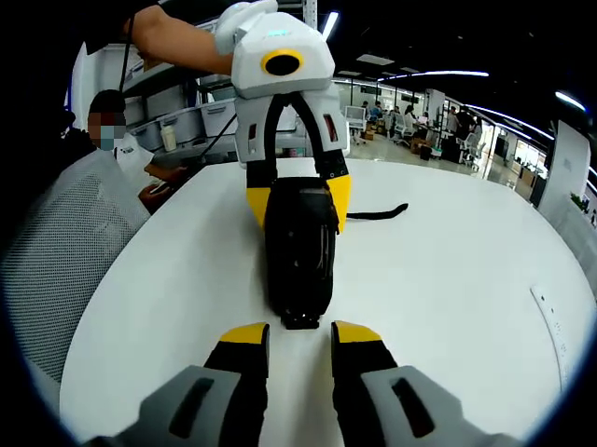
> What's the camera depth reading for the tape measure located at (300, 244) (mm)?
I'd say 115 millimeters.
> Is the point at (422, 99) more remote from the camera than the point at (145, 235)? Answer yes or no.
yes
> Checking: how far is the point at (145, 235) from the tape measure located at (300, 244) (mm)?
That's roughly 256 millimeters.
> From where the camera stands, is the point at (167, 328) or the point at (210, 220) closer?
The point at (167, 328) is nearer the lens.
> camera-to-point at (206, 124) minus camera-to-point at (416, 216) (mm)?
About 758 millimeters further away.
> The point at (423, 318) is how far from the camera (mm)?
The point at (423, 318) sits about 129 millimeters away.
